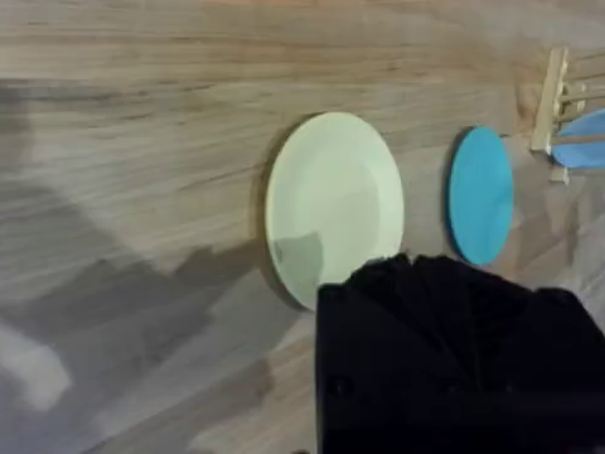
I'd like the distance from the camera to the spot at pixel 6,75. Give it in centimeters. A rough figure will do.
15
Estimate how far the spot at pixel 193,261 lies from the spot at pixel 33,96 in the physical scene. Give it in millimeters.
87
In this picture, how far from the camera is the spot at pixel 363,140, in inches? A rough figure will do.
11
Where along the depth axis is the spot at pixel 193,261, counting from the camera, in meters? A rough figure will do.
0.20
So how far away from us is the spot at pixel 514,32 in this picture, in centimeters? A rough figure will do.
44
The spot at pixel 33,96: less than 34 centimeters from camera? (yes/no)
yes
